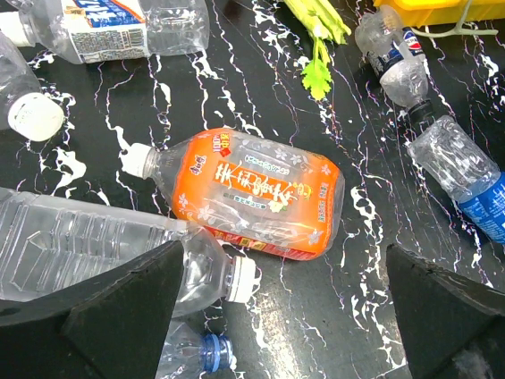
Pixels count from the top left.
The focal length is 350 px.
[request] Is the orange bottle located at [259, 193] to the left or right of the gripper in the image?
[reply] Left
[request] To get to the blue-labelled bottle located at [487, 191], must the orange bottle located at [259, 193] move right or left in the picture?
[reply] Right
